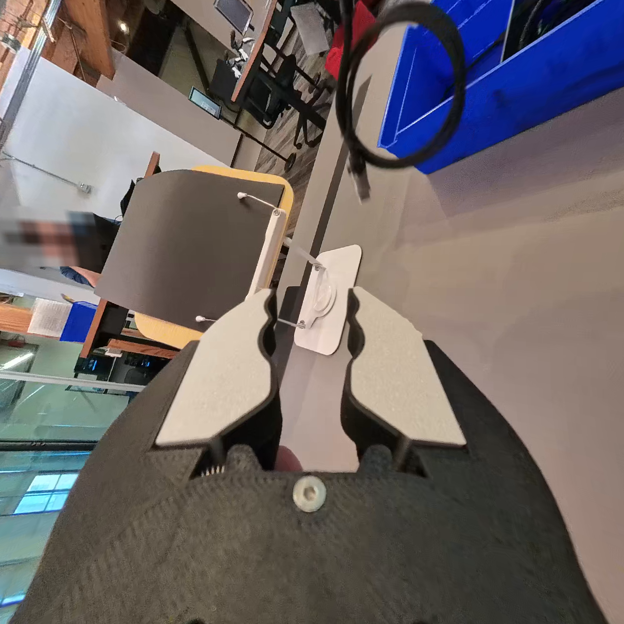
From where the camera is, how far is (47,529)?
14.651 feet

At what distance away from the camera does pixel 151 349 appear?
2.486 m

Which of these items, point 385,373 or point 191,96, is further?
point 191,96

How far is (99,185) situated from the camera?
12.129 feet

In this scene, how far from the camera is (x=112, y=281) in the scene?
1.824ft

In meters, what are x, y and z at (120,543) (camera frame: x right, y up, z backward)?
(-0.031, -0.038, -0.043)

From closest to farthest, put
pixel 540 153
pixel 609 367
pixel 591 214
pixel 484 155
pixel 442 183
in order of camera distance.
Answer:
pixel 609 367 < pixel 591 214 < pixel 540 153 < pixel 484 155 < pixel 442 183

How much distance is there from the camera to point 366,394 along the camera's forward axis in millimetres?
73

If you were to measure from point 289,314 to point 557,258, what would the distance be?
0.518m

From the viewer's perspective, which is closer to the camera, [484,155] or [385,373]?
[385,373]

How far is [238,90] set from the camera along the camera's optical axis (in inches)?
88.46

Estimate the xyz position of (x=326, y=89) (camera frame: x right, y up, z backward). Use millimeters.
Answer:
(157, 2475, -2912)

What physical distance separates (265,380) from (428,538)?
0.165ft

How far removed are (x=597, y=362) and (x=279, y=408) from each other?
0.280m

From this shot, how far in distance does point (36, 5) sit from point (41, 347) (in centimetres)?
495.6

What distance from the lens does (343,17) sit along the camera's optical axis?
161 millimetres

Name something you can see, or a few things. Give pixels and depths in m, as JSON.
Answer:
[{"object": "grey tabletop", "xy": [506, 320], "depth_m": 0.277}]

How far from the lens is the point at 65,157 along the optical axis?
3.490 metres
